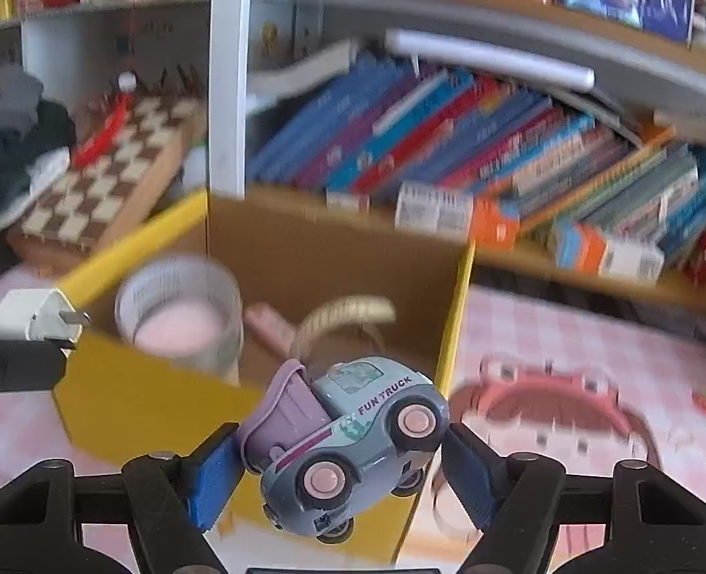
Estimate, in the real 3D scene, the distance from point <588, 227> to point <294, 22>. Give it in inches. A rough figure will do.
21 in
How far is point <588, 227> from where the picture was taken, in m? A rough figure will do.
0.56 m
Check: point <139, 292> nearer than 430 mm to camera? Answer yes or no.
yes
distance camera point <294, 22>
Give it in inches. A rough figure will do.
28 in
